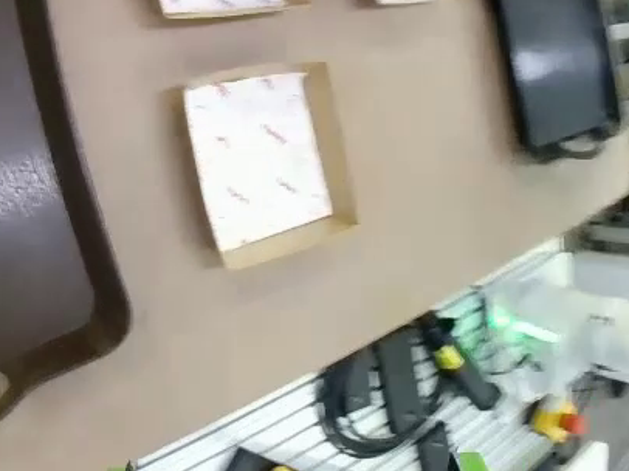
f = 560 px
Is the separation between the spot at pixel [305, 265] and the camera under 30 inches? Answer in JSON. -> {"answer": true}
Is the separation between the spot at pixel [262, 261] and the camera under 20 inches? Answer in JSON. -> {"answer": true}
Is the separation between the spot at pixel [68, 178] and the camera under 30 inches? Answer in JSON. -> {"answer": true}
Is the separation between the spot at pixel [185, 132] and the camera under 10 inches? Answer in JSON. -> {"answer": false}
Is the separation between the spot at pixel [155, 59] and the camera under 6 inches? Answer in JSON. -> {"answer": false}
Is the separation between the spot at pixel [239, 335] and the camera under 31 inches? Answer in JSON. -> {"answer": true}
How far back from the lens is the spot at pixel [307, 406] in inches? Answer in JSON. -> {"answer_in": 26.5}
